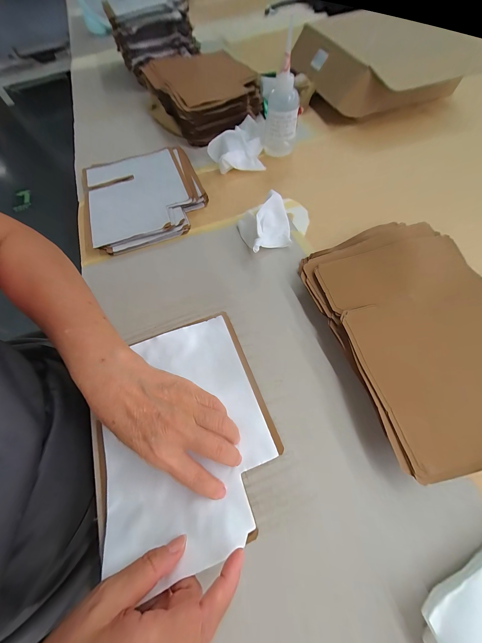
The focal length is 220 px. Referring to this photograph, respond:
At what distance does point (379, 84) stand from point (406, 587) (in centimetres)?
79.5

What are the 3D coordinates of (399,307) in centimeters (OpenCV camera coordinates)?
(19.5, -1.8, 26.7)

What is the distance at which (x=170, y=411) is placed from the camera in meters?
0.198

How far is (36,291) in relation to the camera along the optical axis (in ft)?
0.711

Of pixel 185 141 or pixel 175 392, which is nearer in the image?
pixel 175 392

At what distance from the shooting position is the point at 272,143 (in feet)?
1.470

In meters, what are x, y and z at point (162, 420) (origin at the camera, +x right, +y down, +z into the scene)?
(-0.070, 0.088, 0.193)

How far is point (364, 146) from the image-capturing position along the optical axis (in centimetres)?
47.1

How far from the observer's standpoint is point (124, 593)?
0.520 feet

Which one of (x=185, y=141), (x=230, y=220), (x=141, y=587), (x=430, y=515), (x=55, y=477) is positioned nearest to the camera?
(x=141, y=587)

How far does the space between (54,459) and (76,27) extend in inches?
53.11

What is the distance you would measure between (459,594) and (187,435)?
25.5 cm

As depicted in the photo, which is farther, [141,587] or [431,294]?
[431,294]

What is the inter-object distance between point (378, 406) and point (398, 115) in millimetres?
679

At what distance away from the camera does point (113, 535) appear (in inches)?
7.96

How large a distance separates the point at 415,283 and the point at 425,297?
0.021 metres

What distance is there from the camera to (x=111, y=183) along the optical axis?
434mm

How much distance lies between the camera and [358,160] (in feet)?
1.545

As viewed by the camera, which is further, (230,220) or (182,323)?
(230,220)

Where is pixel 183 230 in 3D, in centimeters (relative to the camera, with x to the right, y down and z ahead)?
(-10.1, -16.1, 38.3)

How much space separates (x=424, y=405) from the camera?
22.9cm

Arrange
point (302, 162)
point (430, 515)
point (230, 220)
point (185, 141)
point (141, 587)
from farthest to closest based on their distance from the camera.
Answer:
1. point (185, 141)
2. point (302, 162)
3. point (230, 220)
4. point (430, 515)
5. point (141, 587)

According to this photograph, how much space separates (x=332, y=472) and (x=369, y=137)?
0.645 m
